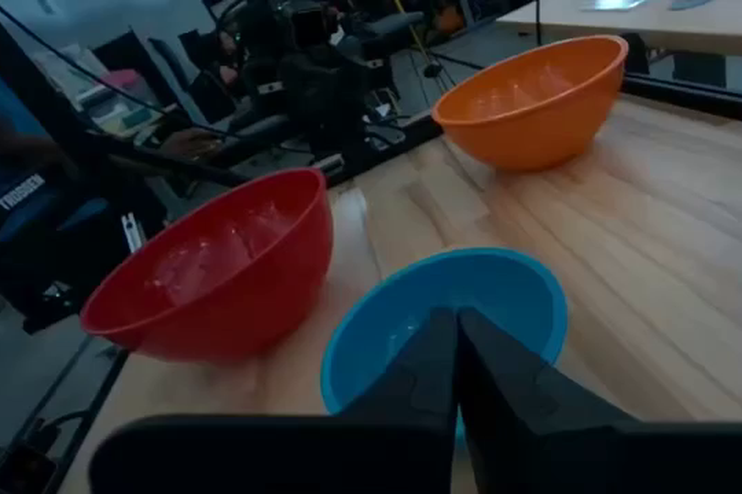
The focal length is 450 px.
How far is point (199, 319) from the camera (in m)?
0.354
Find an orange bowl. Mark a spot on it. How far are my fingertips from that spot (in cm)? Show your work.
Where the fingertips would meet: at (452, 324), depth ≈ 10.9 cm
Orange bowl: at (522, 114), depth ≈ 43.3 cm
Ahead = object depth − fingertip depth = 43.3 − 10.9 = 32.4 cm
Right of the fingertips ≈ 10.0 cm
Down from the fingertips ≈ -15.0 cm
Total distance = √(ahead² + right² + down²) = √(32.4² + 10.0² + (-15.0)²) = 37.1 cm
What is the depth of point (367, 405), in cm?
6.1
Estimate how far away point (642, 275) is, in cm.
32.3
